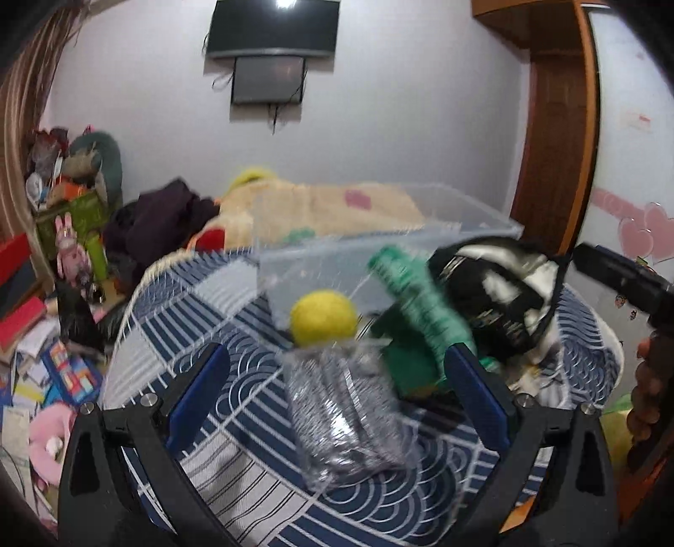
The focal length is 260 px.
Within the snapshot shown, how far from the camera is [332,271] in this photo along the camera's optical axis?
18.7 cm

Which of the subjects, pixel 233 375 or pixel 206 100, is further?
pixel 206 100

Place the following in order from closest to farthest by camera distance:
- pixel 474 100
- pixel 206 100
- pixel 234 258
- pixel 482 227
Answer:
pixel 482 227 < pixel 234 258 < pixel 206 100 < pixel 474 100

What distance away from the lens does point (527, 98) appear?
146.7 centimetres

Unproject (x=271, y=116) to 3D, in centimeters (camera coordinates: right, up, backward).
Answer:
(-38.0, 89.6, -126.6)

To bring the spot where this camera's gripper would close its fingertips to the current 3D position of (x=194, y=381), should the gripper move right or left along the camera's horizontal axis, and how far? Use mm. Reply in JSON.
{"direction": "left", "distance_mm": 49}

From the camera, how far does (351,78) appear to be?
1247mm

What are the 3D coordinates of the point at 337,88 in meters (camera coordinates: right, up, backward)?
(-0.002, 1.098, -1.263)

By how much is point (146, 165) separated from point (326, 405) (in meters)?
1.711

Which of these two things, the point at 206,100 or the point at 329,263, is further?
the point at 206,100

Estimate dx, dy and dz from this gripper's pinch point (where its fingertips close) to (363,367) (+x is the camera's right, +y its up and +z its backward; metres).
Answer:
(0.016, -0.022, -0.016)

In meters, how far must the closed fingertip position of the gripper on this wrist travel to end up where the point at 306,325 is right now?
0.039

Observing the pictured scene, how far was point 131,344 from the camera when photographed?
0.177 m

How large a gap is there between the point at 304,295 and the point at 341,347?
44 millimetres

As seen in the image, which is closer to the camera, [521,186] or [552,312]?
[552,312]

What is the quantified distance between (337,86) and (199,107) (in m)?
0.821

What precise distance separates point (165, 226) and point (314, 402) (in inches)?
23.54

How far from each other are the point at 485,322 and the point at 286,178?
1539 millimetres

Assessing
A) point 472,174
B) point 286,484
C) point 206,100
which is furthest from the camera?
point 472,174

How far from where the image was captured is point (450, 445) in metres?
0.121

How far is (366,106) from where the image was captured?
1366mm

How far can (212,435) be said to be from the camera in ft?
0.410

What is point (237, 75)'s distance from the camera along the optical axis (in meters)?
1.024

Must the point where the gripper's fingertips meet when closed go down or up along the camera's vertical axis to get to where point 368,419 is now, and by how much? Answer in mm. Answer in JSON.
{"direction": "down", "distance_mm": 44}

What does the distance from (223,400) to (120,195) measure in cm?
171.9

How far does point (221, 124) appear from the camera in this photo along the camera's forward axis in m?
1.204

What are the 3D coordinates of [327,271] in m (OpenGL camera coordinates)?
(-0.007, 0.001, -0.186)
